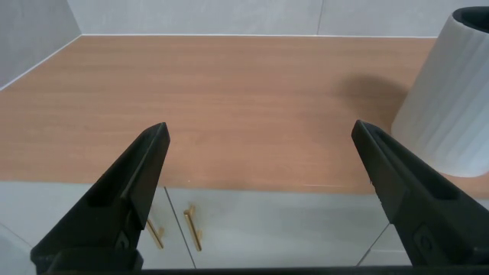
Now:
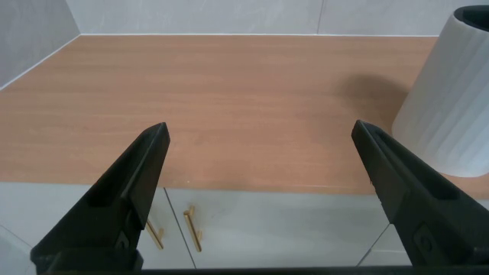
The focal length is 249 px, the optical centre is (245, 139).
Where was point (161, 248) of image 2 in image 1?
[161, 248]
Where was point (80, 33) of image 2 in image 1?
[81, 33]
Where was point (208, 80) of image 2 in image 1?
[208, 80]
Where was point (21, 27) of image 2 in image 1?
[23, 27]
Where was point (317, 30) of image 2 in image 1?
[317, 31]
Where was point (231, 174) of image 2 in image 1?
[231, 174]
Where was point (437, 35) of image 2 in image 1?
[436, 36]
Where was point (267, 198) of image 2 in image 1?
[267, 198]
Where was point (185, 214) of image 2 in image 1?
[185, 213]
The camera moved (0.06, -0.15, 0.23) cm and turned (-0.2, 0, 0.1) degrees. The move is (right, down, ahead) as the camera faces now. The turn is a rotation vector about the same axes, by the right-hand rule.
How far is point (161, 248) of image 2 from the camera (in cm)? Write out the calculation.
Match in image 1: (161, 248)
Lens distortion: small
Corrected for the turn = (161, 248) rotated by (0.2, 0, -0.1) degrees = (161, 247)
Parallax in y = 247 − 248 = -1 px, too small to triangulate
Estimated depth ≈ 55.8 cm
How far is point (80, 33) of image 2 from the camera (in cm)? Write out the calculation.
Match in image 1: (81, 33)
Lens distortion: small
Corrected for the turn = (81, 33) rotated by (0.2, 0, -0.1) degrees = (81, 32)
Parallax in x = 81 − 80 = 1 px, too small to triangulate
Estimated depth ≈ 83.1 cm
